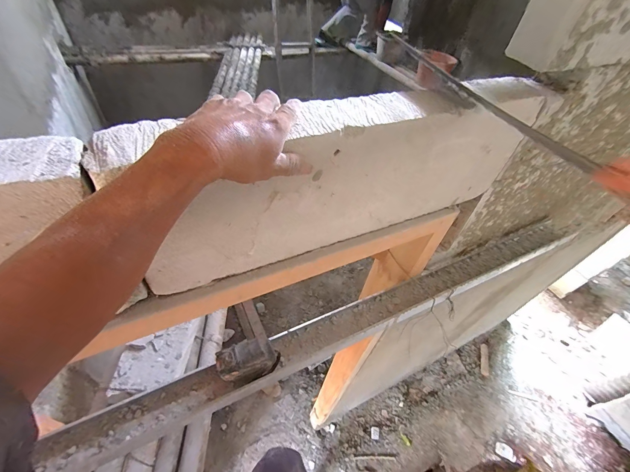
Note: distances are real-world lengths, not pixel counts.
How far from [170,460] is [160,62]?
2.42m

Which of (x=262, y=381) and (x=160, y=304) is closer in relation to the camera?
(x=160, y=304)

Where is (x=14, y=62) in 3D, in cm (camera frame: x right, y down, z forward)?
(-120.6, -69.8, 118.1)

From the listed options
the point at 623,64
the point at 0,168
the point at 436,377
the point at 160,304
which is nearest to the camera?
the point at 0,168

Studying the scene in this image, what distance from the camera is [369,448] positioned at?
2.02 m

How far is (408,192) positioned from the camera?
45.9cm

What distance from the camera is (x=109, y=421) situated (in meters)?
0.49

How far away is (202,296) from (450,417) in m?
2.50

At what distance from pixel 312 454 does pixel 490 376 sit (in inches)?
59.60

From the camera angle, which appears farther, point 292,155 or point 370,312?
point 370,312

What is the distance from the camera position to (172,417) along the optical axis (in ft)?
1.64

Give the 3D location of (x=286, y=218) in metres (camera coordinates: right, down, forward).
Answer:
(-0.037, -0.022, 0.377)

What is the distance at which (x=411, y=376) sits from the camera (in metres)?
2.29

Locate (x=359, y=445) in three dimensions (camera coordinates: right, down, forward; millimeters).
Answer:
(307, 1440, 2033)

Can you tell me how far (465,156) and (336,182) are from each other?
233 mm

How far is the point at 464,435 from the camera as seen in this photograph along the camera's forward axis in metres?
2.15

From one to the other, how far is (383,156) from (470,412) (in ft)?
8.40

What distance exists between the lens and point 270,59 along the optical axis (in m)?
2.41

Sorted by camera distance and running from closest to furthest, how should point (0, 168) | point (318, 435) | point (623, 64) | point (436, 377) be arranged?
point (0, 168)
point (623, 64)
point (318, 435)
point (436, 377)

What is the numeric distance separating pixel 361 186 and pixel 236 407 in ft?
7.07

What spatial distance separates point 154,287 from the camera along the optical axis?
0.35 m

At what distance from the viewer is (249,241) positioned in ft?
1.22

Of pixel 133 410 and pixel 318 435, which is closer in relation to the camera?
pixel 133 410
